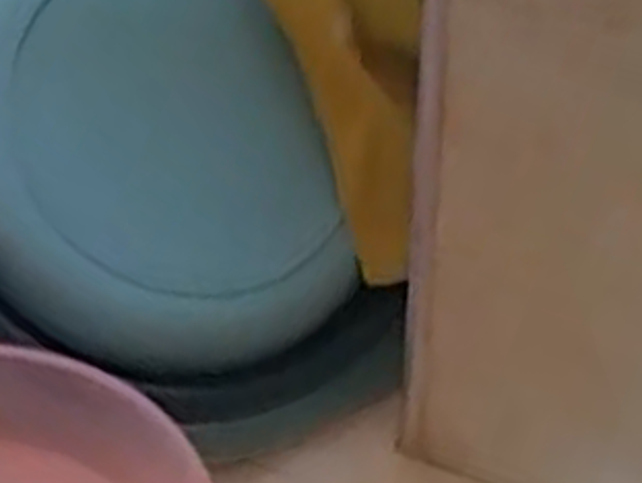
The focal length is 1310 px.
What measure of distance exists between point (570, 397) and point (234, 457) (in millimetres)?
187

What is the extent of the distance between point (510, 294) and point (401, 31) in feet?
0.583

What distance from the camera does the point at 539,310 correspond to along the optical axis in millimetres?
661

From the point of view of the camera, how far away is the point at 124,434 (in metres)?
0.635

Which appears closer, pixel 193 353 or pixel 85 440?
pixel 85 440

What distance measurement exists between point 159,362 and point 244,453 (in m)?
0.073

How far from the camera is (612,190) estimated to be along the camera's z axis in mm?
591

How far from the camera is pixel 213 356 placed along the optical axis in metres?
0.720

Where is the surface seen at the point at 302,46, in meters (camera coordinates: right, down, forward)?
(-0.011, -0.113, 0.752)

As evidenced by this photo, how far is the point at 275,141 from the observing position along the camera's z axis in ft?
2.453

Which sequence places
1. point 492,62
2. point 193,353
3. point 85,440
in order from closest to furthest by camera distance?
point 492,62, point 85,440, point 193,353

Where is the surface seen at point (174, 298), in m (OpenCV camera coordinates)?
(-0.079, 0.031, 0.704)

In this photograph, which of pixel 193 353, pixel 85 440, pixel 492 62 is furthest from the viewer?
pixel 193 353

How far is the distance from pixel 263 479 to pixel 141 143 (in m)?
0.202

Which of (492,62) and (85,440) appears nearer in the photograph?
(492,62)

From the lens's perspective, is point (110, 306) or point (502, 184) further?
point (110, 306)

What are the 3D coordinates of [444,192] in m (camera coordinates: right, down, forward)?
(0.060, -0.024, 0.641)

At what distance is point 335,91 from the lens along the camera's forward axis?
75.3cm

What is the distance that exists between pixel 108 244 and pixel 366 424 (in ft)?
0.600

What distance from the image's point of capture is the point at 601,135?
565 mm

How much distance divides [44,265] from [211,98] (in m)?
0.135

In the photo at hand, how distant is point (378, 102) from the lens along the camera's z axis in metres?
0.745

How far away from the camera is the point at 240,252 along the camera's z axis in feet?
2.386
